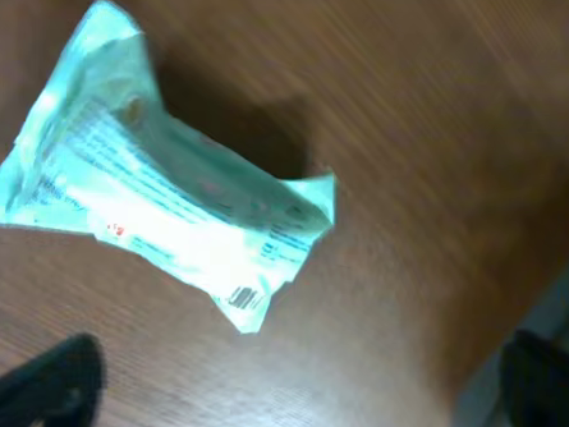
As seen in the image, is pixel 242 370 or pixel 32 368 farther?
pixel 242 370

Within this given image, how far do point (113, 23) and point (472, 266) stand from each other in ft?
0.678

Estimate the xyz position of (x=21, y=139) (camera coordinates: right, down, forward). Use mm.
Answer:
(-89, -25, 146)

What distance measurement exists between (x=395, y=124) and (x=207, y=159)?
9.7 cm

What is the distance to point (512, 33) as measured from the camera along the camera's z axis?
0.200 m

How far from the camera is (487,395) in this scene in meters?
0.233

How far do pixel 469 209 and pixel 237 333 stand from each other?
0.454ft

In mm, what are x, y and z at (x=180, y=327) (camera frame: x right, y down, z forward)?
(-49, 54, 200)

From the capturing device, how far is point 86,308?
189mm

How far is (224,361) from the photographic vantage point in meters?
0.209

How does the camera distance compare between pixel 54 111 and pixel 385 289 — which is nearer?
pixel 54 111

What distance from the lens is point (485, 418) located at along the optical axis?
9.15 inches

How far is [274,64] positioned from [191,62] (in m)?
0.035

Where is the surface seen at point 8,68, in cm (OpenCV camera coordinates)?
(-10.4, -5.5, 16.2)

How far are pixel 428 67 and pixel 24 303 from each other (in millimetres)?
210

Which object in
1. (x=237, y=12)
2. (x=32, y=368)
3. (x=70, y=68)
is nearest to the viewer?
(x=32, y=368)

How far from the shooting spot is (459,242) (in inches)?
8.75

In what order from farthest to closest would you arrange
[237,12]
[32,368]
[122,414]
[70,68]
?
[122,414], [237,12], [70,68], [32,368]

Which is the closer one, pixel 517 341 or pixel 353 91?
pixel 517 341

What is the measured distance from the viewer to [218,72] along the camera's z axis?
0.579ft

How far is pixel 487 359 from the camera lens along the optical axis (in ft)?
0.802

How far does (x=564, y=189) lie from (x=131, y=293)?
0.240 m

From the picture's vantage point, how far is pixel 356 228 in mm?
207
